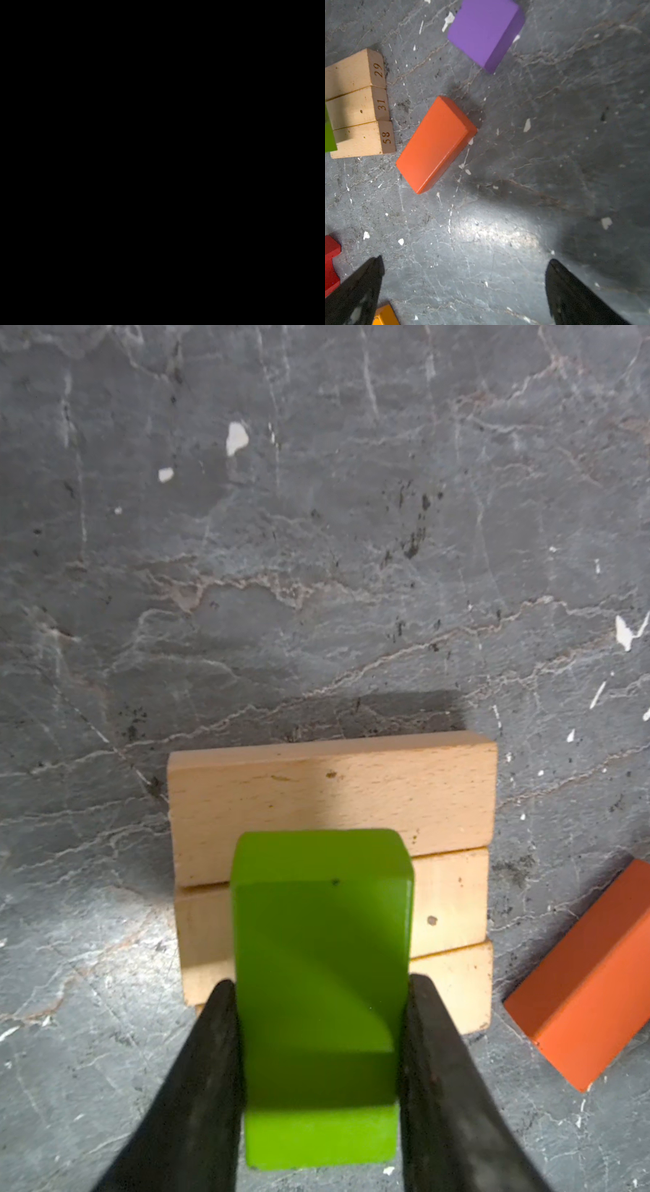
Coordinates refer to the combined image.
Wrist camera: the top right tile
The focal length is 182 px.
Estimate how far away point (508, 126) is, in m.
0.109
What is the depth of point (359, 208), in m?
0.192
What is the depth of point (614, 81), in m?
0.084
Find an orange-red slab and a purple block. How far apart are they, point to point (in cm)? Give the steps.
Orange-red slab: at (436, 143), depth ≈ 11.7 cm
Purple block: at (482, 30), depth ≈ 9.3 cm
Gap across the image ≈ 5.8 cm
Depth gap = 11.7 − 9.3 = 2.4 cm
Distance = √(gap across the image² + depth gap²) = √(5.8² + 2.4²) = 6.3 cm
